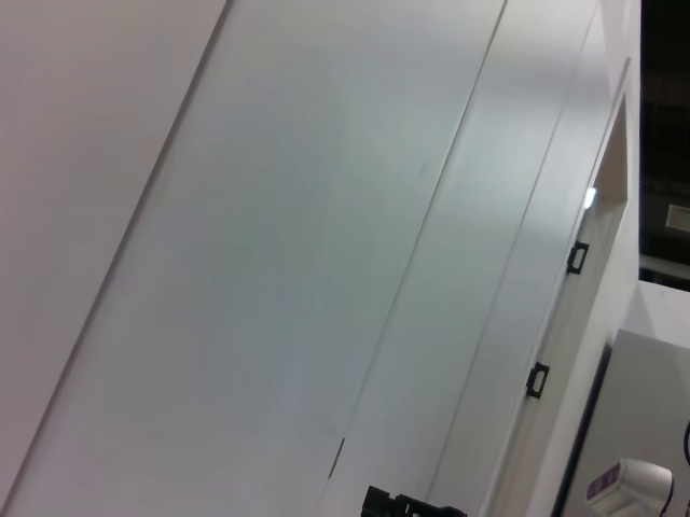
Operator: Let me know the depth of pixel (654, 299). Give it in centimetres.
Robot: Estimated at 164.7 centimetres.
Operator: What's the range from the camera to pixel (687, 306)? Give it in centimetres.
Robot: Looks like 161.5 centimetres.
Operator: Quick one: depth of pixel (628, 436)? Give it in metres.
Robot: 1.512 metres from the camera.
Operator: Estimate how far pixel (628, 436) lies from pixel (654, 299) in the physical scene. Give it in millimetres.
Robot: Just about 356 millimetres.
